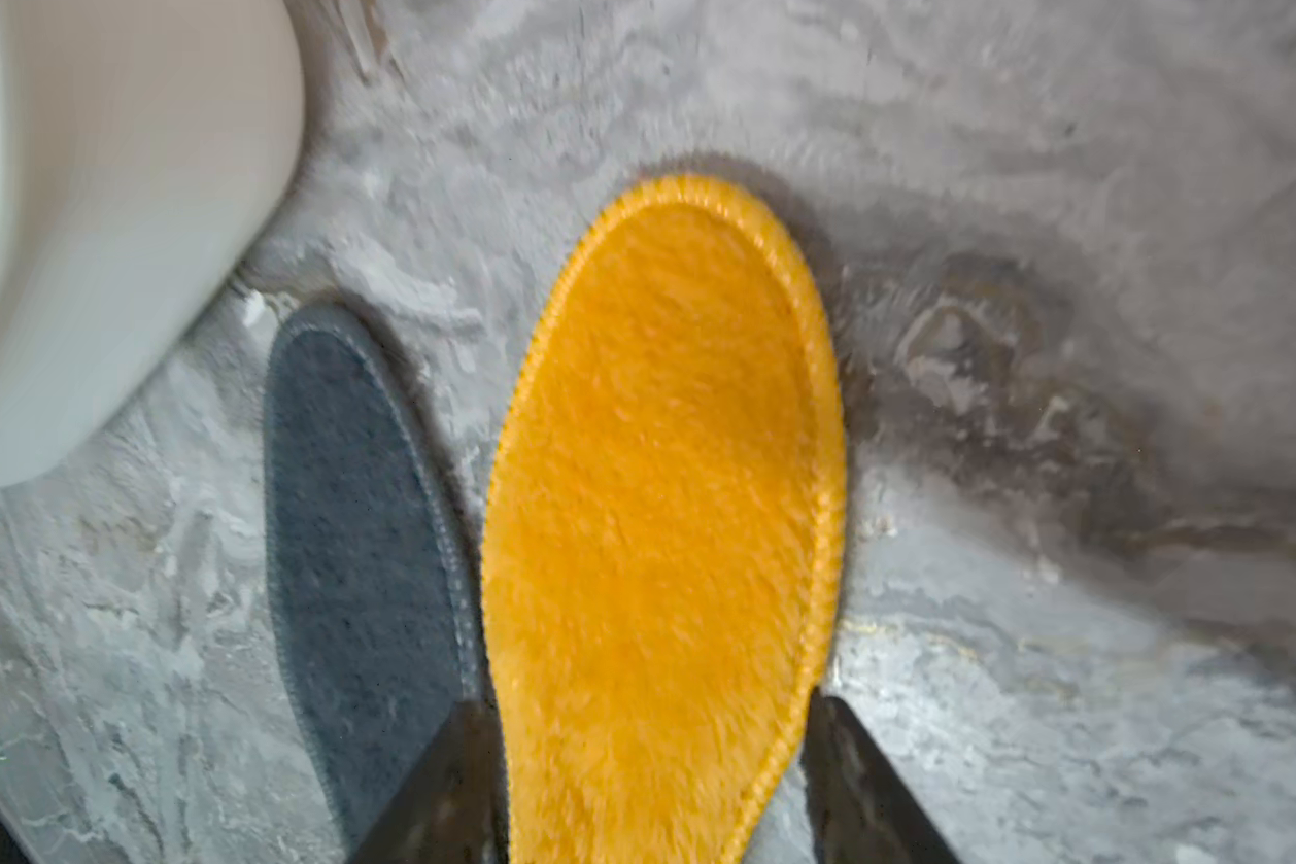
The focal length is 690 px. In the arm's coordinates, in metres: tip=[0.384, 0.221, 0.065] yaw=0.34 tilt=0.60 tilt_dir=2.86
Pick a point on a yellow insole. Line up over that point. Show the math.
Yellow insole: pixel (663, 542)
Where the gripper would land: (760, 615)
Gap right in the picture ≈ -0.021 m
Gap up in the picture ≈ 0.009 m
Picture right, in the arm's axes = (cos(yaw), sin(yaw)) = (cos(0.34), sin(0.34)) = (0.943, 0.333)
Picture up, in the arm's axes = (-sin(yaw), cos(yaw)) = (-0.333, 0.943)
Move = gap right * picture right + gap up * picture up = -0.021 * (0.943, 0.333) + 0.009 * (-0.333, 0.943) = (-0.023, 0.001) m
Goal = tip + move = (0.384, 0.221) + (-0.023, 0.001) = (0.361, 0.222) m
Length of the move = sqrt((-0.023)^2 + 0.001^2) = 0.023 m
Already lined up (within 0.02 m)? 0.023 >= 0.02, so no
